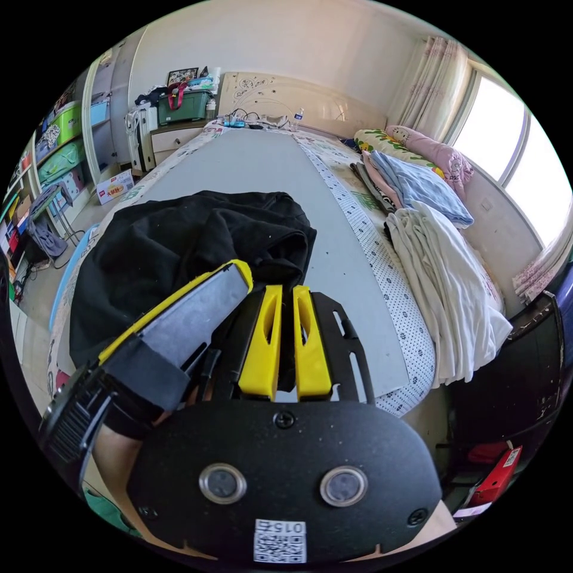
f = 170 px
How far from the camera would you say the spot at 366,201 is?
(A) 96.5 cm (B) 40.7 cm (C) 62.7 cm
C
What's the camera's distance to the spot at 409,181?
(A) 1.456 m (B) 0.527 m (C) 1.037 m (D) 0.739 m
B
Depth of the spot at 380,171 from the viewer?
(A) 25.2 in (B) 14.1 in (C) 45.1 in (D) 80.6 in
A
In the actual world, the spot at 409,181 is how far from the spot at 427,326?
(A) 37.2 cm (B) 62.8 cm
B
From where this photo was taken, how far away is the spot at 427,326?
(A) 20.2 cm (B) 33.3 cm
B
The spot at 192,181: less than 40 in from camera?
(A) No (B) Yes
B
